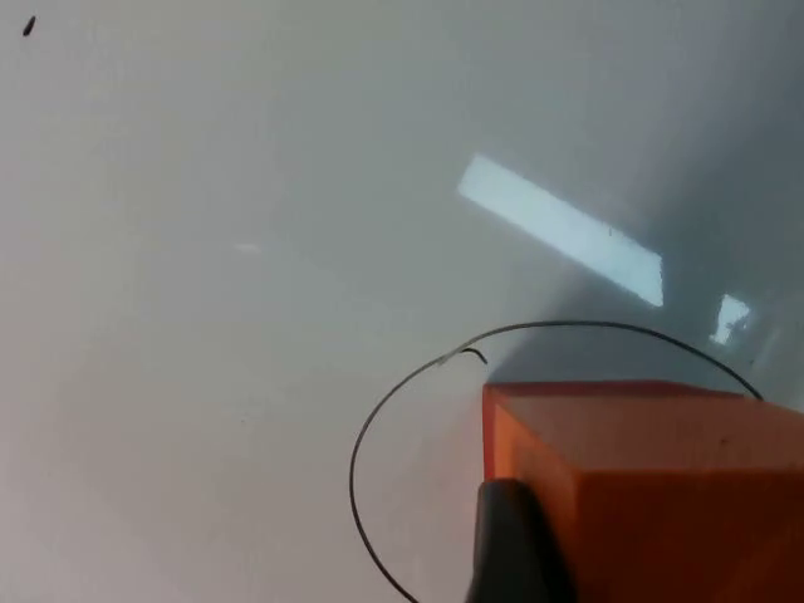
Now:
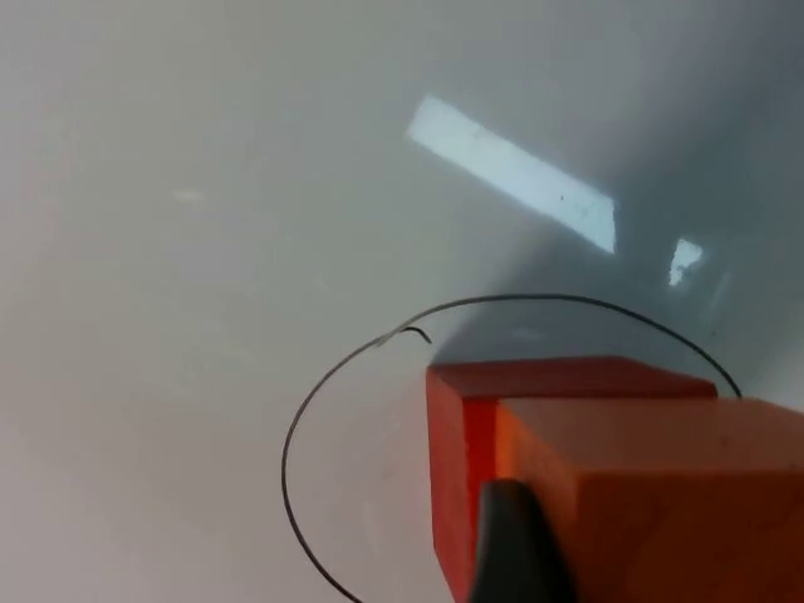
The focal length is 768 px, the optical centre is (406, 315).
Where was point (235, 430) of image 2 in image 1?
[309, 437]
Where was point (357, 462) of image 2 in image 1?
[417, 471]
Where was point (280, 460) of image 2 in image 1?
[348, 466]
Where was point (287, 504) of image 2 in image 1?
[353, 508]
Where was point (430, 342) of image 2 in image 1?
[486, 362]
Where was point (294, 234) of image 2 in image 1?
[367, 263]
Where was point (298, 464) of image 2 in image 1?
[364, 470]
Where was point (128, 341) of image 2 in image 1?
[220, 354]
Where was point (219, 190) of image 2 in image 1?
[303, 223]
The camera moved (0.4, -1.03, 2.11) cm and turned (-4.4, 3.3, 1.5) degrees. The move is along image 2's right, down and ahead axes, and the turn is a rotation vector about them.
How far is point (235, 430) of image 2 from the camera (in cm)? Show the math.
Same point in image 1: (309, 437)
Lens distortion: small
With the camera's turn undone = (309, 437) rotated by (4.4, -3.3, -1.5) degrees = (267, 381)
Shift in y = 381 - 430 = -49 px
Pixels from centre = 381 - 315 = 66 px
Depth = (focal length * move down - pixels from centre * move ahead) / shift = (768 * (-1.03) - 66 * 2.11) / (-49) = (-791.04 - 139.26) / (-49) = -930.3 / (-49) = 19.0 cm
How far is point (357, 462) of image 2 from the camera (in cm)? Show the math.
Same point in image 1: (417, 471)
Lens distortion: small
With the camera's turn undone = (417, 471) rotated by (4.4, -3.3, -1.5) degrees = (376, 411)
Shift in y = 411 - 462 = -51 px
Pixels from centre = 411 - 315 = 96 px
Depth = (focal length * move down - pixels from centre * move ahead) / shift = (768 * (-1.03) - 96 * 2.11) / (-51) = (-791.04 - 202.56) / (-51) = -993.6 / (-51) = 19.5 cm
